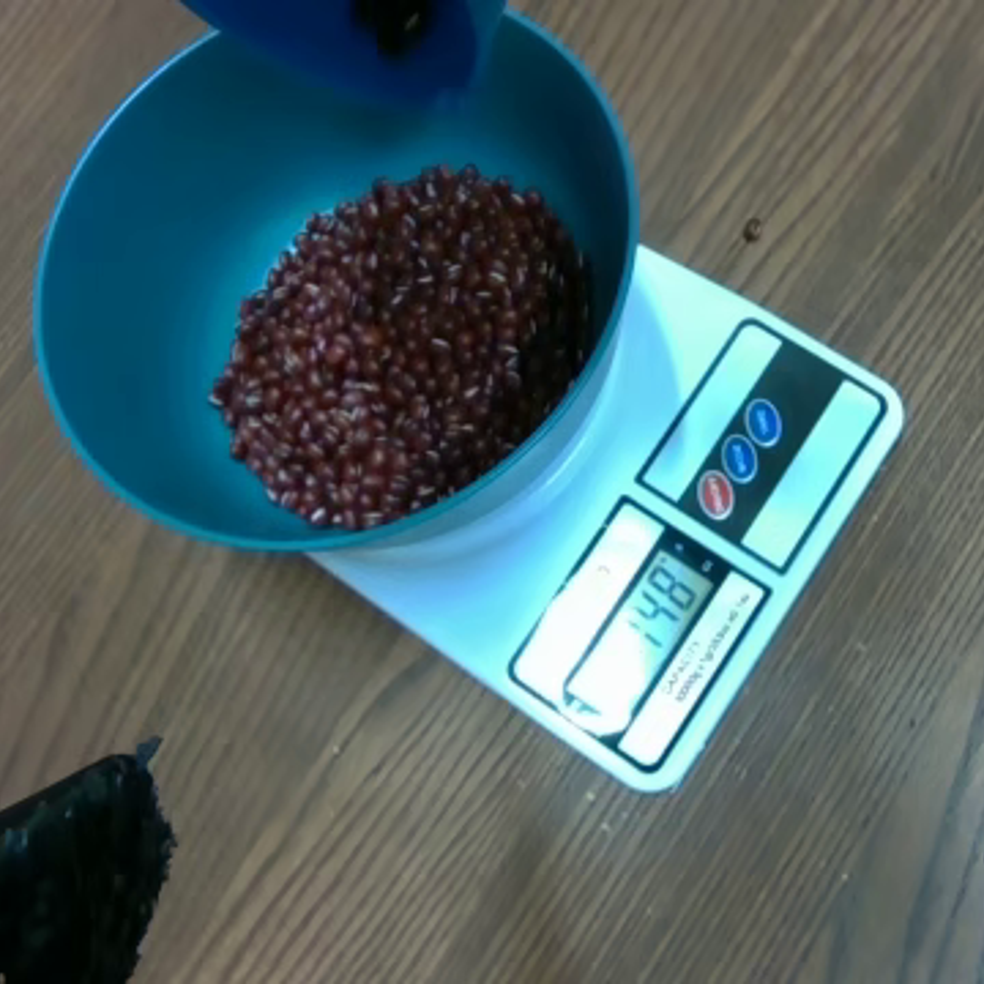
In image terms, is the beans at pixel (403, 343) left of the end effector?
Yes.
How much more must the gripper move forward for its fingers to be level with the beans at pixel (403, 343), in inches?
The forward distance from the fingertips along the tool axis to the beans at pixel (403, 343) is 7.5 inches.
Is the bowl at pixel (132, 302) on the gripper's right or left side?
To reach the bowl at pixel (132, 302), the hand has to go left.
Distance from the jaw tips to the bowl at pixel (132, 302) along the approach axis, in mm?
Along the gripper's pointing direction, the bowl at pixel (132, 302) lies ahead of the fingertips by 195 millimetres.
